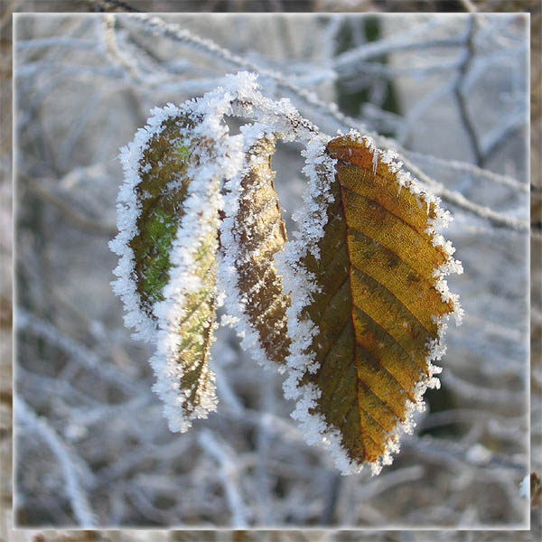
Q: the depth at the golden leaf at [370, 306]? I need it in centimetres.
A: Close to 13.9 centimetres.
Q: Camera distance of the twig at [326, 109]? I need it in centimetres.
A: Close to 18.2 centimetres.
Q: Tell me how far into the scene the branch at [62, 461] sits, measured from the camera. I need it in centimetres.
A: Roughly 33.6 centimetres.
